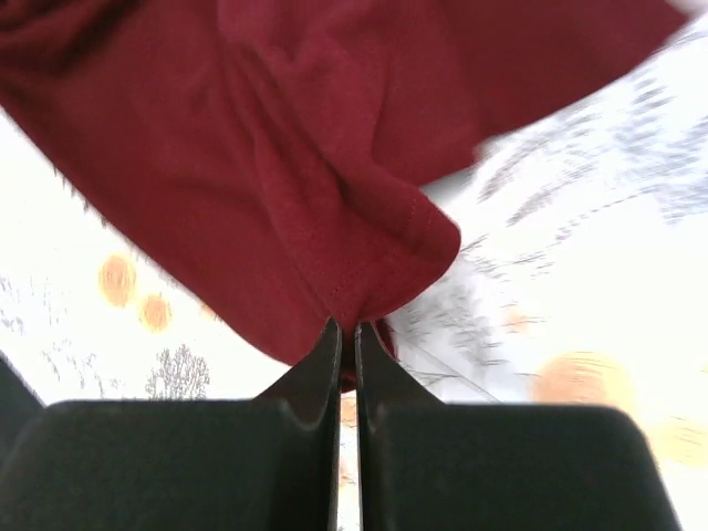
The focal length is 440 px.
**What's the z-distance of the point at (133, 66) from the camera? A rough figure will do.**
About 27 centimeters.

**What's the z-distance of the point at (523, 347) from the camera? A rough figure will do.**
About 20 centimeters.

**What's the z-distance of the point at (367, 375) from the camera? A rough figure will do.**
About 9 centimeters.

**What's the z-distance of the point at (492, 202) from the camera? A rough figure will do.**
About 21 centimeters.

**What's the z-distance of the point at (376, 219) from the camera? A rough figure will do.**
About 18 centimeters.

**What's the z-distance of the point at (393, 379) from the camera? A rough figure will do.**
About 9 centimeters.

